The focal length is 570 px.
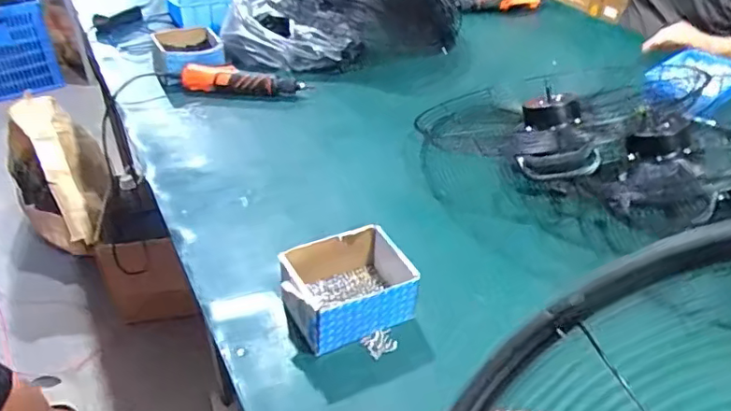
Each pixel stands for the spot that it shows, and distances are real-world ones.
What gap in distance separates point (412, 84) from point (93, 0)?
41.69 inches

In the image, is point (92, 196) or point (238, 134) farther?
point (92, 196)

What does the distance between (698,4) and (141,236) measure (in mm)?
1513

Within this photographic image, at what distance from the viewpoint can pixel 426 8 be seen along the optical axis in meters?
1.311

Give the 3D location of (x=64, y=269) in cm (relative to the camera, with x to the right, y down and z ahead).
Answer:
(-89.4, 19.0, 169.1)

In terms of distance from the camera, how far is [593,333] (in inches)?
13.96

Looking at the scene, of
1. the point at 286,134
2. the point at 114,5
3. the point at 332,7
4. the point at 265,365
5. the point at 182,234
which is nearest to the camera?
the point at 265,365

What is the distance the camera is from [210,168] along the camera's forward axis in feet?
3.043

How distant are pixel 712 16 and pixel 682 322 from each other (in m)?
1.332

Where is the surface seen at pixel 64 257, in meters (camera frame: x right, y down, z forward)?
(-0.902, 0.155, 1.705)

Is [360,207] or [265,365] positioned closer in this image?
[265,365]

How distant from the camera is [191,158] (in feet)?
3.101

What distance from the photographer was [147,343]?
178.7 cm

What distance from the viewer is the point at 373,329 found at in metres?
0.650

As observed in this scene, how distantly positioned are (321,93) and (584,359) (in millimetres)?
847

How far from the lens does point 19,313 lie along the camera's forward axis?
5.267 ft

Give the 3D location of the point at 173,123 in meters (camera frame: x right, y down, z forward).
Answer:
(-0.345, -0.147, 1.024)

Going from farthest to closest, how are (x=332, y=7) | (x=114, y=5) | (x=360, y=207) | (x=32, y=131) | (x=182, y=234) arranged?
(x=114, y=5) > (x=32, y=131) > (x=332, y=7) > (x=360, y=207) > (x=182, y=234)

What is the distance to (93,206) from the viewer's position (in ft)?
5.099

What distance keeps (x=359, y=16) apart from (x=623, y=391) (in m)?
1.046

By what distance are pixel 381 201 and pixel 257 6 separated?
0.665 m

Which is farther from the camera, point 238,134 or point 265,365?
point 238,134

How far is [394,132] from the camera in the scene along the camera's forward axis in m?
0.950
